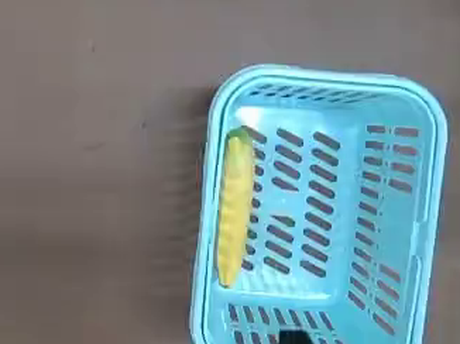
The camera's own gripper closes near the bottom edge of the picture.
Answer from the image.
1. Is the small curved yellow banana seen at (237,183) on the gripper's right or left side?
Right for the small curved yellow banana seen at (237,183).
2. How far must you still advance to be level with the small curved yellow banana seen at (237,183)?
About 0.409 m along the axis.
